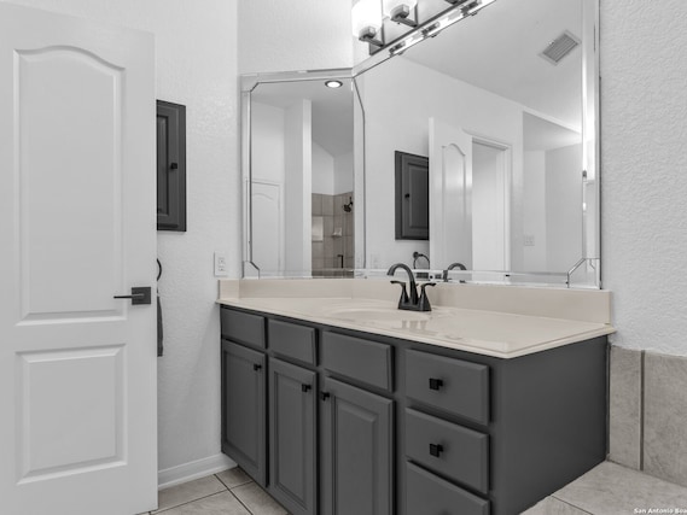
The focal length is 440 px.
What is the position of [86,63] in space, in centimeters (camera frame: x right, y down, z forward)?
(-107, -81, 184)

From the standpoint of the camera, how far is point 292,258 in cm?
244

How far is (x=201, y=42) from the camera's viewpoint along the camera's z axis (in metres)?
2.32

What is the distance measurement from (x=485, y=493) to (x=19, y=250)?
6.12 feet

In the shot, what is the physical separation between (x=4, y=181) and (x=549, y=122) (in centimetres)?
207

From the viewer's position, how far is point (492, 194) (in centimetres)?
179

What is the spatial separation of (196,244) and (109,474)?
110 centimetres

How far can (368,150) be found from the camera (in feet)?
7.89

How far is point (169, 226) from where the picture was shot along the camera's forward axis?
2.18 meters

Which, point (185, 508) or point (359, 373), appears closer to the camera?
point (359, 373)

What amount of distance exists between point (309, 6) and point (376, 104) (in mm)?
748

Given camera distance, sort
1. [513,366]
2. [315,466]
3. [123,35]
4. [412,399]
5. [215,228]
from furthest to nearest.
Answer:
[215,228] > [123,35] > [315,466] > [412,399] > [513,366]

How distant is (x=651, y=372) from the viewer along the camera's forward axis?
1236 mm

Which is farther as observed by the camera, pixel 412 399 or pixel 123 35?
pixel 123 35

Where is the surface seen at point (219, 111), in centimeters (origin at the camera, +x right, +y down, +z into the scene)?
(-67, -79, 238)

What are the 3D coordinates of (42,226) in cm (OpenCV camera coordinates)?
(-121, -13, 177)

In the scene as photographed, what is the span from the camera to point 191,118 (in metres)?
2.28

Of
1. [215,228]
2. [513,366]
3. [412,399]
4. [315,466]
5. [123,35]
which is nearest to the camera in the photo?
[513,366]

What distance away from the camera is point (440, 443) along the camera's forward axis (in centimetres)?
113

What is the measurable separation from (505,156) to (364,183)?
0.89 meters

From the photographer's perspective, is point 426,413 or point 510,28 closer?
point 426,413

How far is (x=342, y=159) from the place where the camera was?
2.44 metres

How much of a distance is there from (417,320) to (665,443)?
781 mm
